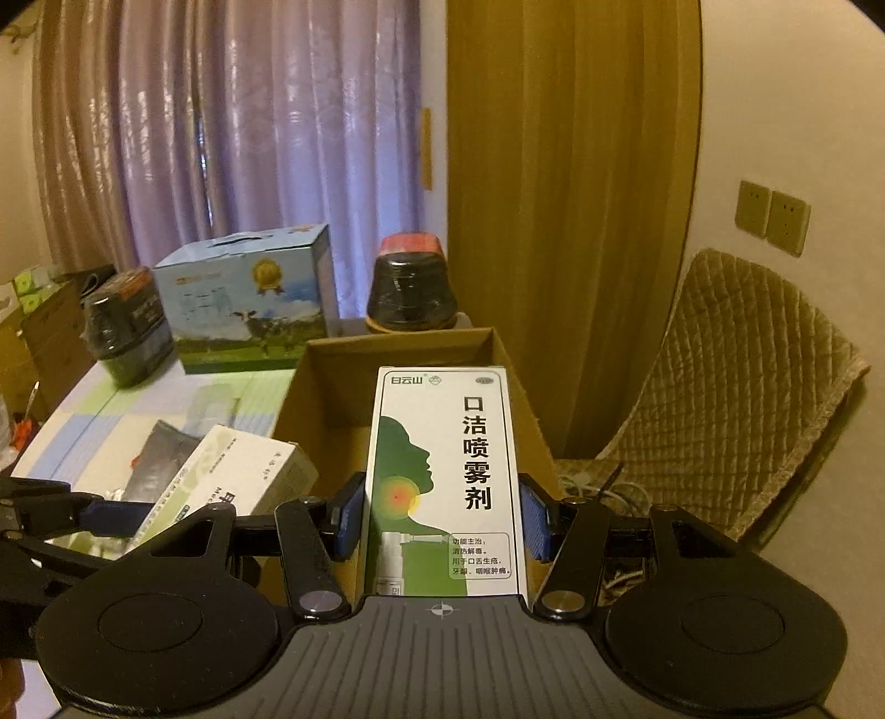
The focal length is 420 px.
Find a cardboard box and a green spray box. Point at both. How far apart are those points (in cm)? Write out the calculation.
Cardboard box: at (247, 298), depth ~ 55.2 cm
Green spray box: at (443, 527), depth ~ 11.9 cm
Offset in the image plane ~ 32.9 cm
Depth offset = 55.2 - 11.9 = 43.3 cm
Distance = sqrt(offset in the image plane**2 + depth offset**2) = sqrt(32.9**2 + 43.3**2) = 54.4 cm
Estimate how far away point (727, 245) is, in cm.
59.7
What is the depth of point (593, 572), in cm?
6.5
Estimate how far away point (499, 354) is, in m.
0.427
